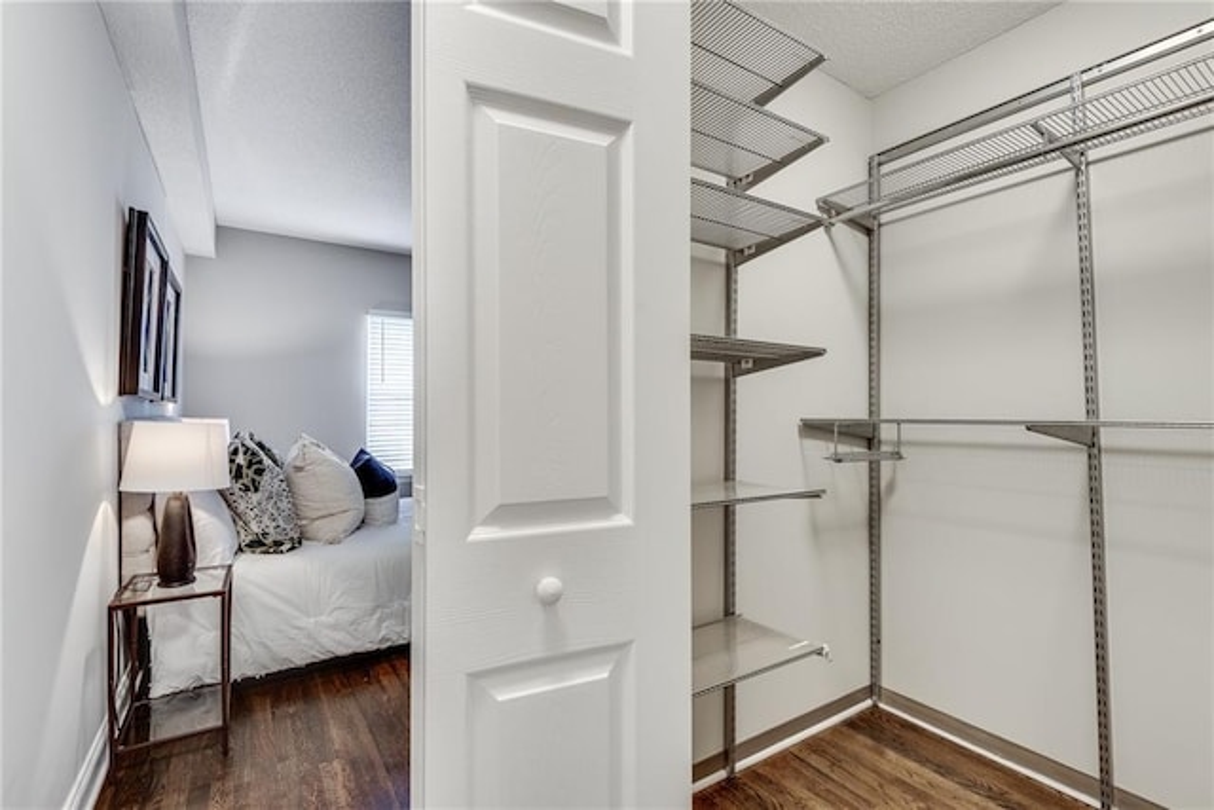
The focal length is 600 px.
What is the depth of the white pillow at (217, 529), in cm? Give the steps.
Edges: (210, 491), (219, 565)
Actual size ~ 30.9 cm
Size in pixels = sqrt((219 - 210)**2 + (565 - 491)**2) = 75 px
Depth = focal length * actual size / size in pixels = 600 * 30.9 / 75 = 247.2 cm
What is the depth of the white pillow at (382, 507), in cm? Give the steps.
Edges: (364, 509), (399, 509)
Actual size ~ 19.0 cm
Size in pixels = 399 - 364 = 35 px
Depth = focal length * actual size / size in pixels = 600 * 19.0 / 35 = 325.7 cm
